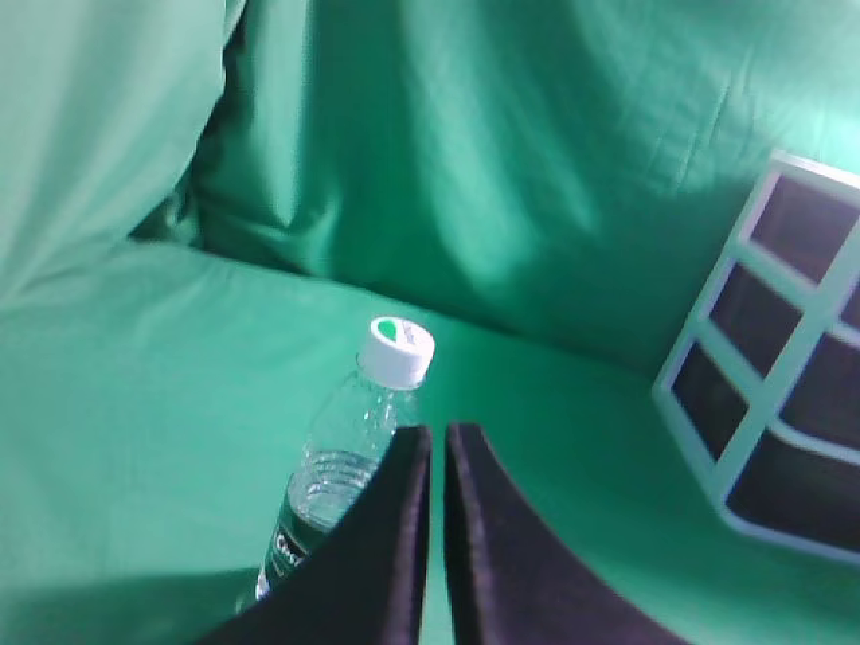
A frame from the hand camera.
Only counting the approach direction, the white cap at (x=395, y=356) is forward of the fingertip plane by 0.15m.
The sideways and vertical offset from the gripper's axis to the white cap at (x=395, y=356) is 0.02m left and 0.05m down.
